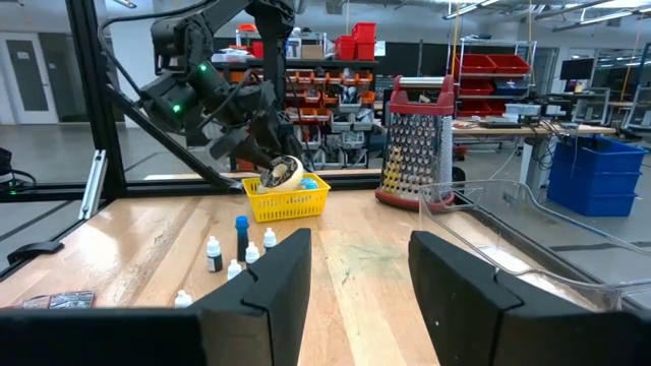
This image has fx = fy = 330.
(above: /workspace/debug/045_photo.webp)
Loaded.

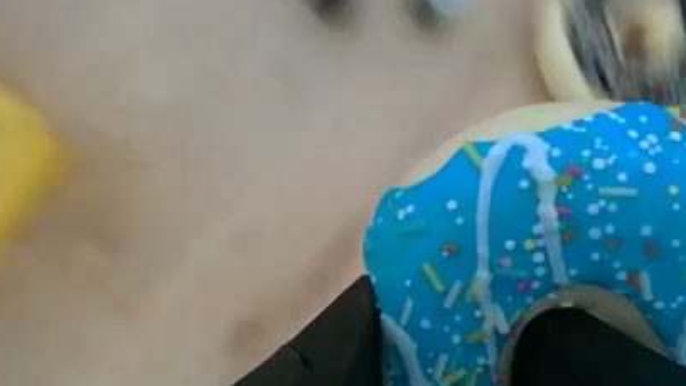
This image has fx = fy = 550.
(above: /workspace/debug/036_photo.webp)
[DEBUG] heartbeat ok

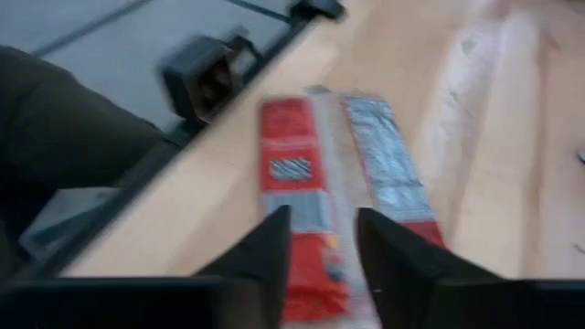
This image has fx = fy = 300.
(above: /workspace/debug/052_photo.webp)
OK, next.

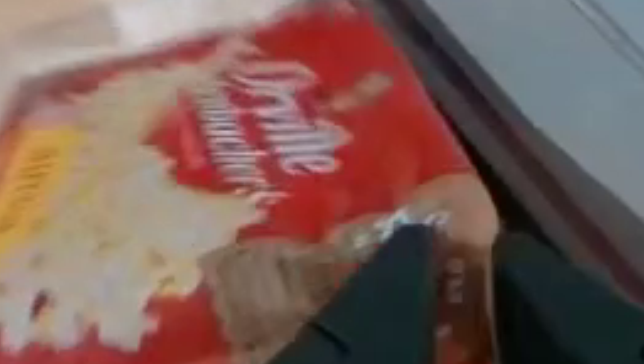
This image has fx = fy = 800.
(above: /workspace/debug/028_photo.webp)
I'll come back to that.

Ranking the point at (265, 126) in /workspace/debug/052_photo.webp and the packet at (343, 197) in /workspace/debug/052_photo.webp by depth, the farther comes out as the point at (265, 126) in /workspace/debug/052_photo.webp.
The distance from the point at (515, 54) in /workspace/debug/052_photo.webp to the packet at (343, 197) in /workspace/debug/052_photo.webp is twenty-six centimetres.
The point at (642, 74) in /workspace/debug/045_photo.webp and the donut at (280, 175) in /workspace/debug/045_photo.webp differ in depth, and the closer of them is the donut at (280, 175) in /workspace/debug/045_photo.webp.
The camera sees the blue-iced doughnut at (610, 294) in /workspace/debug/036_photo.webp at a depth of seven centimetres.
